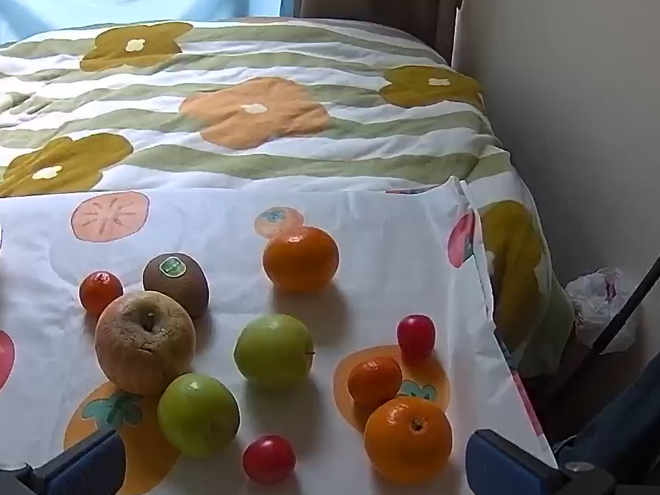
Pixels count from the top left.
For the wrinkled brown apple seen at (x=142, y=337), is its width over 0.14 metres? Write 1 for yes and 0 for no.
0
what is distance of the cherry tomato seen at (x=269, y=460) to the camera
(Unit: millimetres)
328 millimetres.
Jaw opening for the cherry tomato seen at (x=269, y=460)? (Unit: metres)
0.033 metres.
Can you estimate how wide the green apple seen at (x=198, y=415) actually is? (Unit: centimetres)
5.3 centimetres.
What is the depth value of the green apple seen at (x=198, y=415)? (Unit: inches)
12.8 inches.
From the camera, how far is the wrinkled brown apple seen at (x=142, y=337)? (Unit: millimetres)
345 millimetres.
